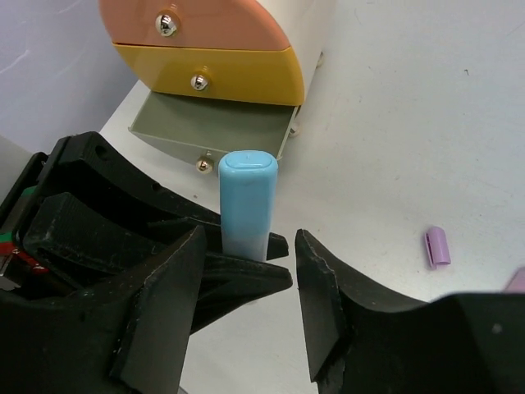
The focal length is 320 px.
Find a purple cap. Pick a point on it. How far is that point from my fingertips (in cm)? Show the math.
Where the fingertips would meet: pixel (249, 237), depth ≈ 14.9 cm
Purple cap: pixel (435, 237), depth ≈ 34.5 cm
Forward = object depth - fingertip depth = 34.5 - 14.9 = 19.6 cm
Right of the fingertips ≈ 19.3 cm
Down from the fingertips ≈ 2.2 cm
Straight-line distance = √(forward² + right² + down²) = √(19.6² + 19.3² + 2.2²) = 27.6 cm
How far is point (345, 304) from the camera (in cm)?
6.9
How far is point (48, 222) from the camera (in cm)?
10.9
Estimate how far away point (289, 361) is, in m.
0.36
